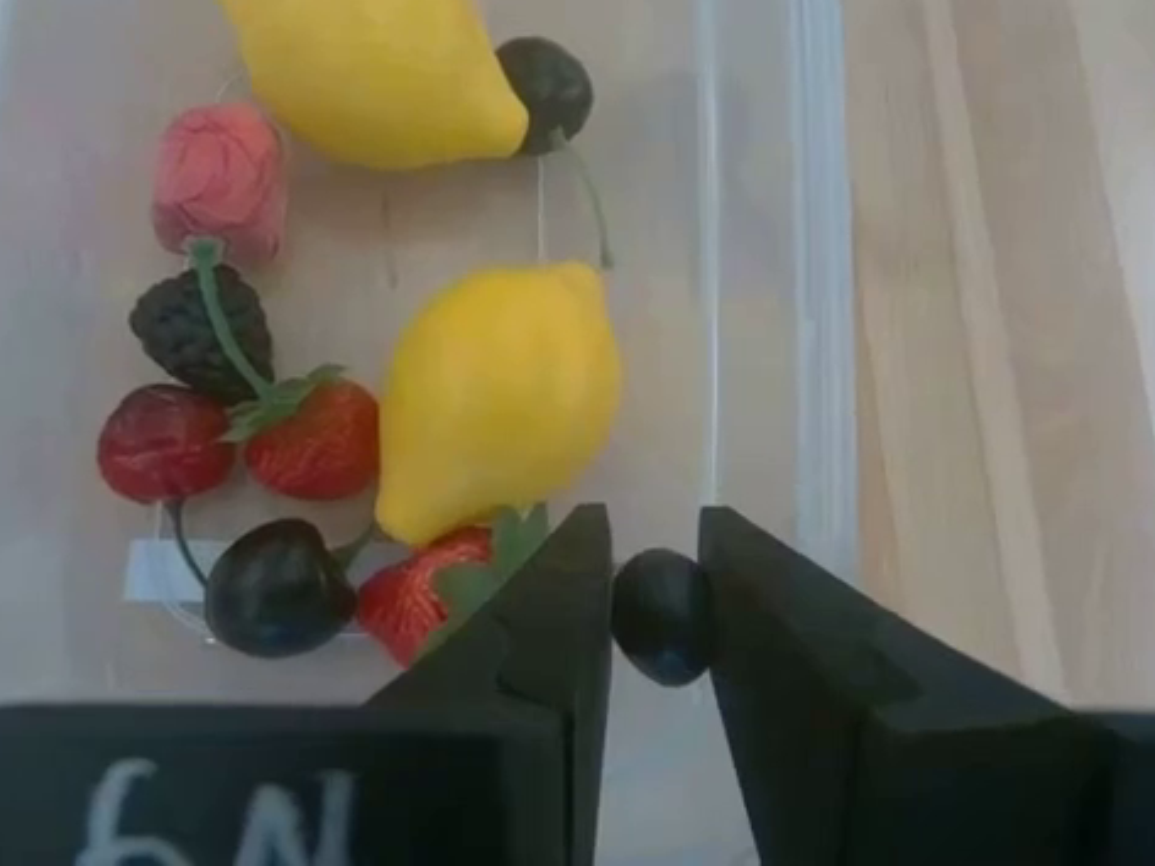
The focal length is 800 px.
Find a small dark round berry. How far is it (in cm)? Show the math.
Location: (657, 612)
Edges: (661, 549), (661, 683)
Size in pixels = 683 - 549 = 134 px
Real size ~ 1.7 cm
Distance from the camera = focal length * real size / size in pixels = 800 * 1.7 / 134 = 10.1 cm
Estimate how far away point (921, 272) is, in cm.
22.6
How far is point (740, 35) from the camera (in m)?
0.226
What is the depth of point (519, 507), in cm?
15.4
